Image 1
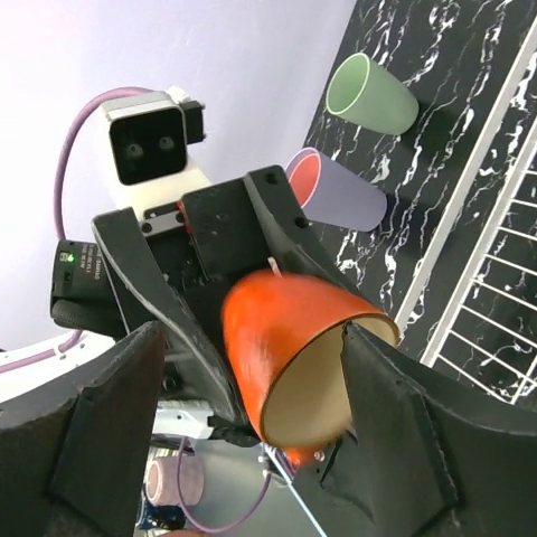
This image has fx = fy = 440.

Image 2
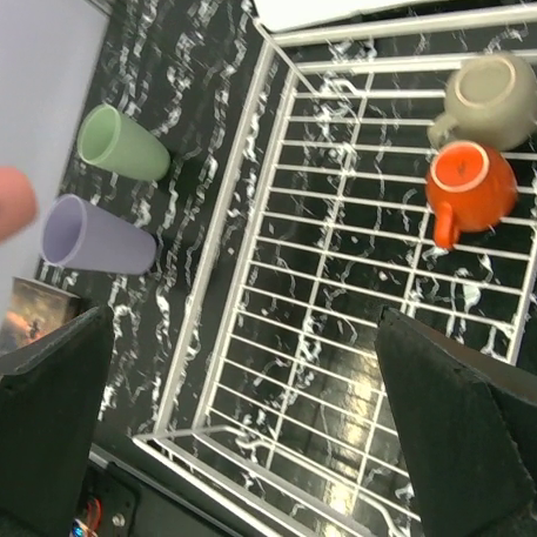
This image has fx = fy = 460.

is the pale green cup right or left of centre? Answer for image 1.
right
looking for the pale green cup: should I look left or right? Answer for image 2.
left
